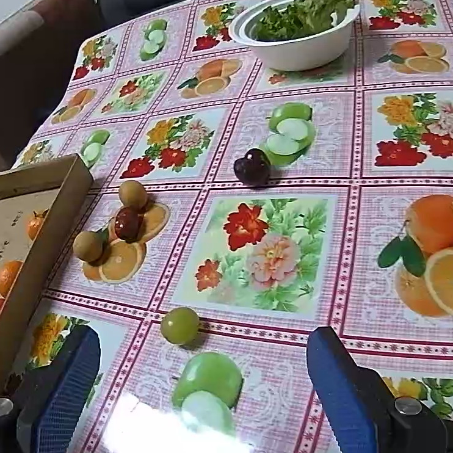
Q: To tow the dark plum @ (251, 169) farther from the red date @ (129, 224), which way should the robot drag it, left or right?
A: Right
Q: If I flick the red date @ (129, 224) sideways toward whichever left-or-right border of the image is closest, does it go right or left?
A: Left
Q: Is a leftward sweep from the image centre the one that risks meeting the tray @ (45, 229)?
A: Yes
